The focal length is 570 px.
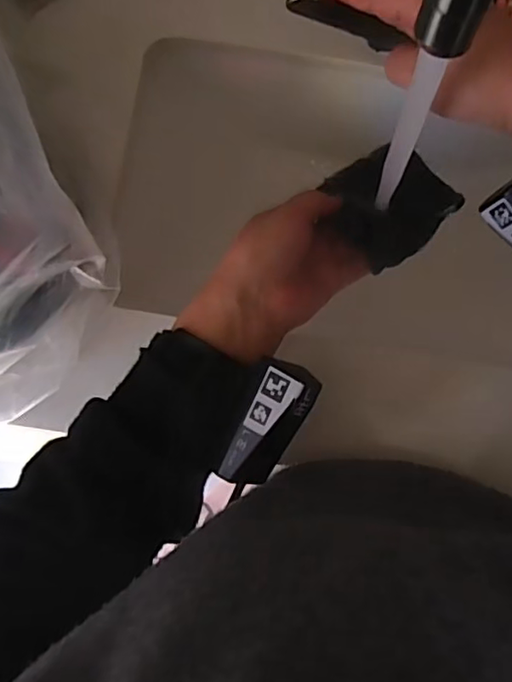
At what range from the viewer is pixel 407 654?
189 mm

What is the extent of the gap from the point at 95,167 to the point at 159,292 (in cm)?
10.0

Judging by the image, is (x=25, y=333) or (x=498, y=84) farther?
(x=25, y=333)

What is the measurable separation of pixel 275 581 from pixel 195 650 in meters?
0.04

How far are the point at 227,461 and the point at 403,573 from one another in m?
0.12

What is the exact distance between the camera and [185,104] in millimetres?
440

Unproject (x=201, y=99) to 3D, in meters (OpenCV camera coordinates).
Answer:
(-0.039, -0.184, 0.444)

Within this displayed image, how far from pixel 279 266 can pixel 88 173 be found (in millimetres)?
158

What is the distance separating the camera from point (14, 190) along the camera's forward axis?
235mm

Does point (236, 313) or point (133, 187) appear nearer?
point (236, 313)

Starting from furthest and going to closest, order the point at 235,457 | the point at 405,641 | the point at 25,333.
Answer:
the point at 25,333
the point at 235,457
the point at 405,641

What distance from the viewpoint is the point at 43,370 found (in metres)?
0.39

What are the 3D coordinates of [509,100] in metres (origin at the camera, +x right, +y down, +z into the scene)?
(0.120, -0.113, 0.256)

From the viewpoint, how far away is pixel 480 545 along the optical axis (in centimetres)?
23.2

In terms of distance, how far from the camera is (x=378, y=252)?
0.36 metres

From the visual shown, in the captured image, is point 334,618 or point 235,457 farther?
point 235,457

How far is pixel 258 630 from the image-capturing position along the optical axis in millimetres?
192

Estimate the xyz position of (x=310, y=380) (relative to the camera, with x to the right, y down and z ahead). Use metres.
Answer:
(0.029, 0.020, 0.299)

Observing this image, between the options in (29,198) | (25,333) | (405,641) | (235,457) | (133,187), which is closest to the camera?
(405,641)

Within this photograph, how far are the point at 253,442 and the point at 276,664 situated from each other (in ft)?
0.43

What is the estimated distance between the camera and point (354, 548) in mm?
228

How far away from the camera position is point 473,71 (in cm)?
25.6

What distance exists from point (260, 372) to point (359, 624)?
0.14m
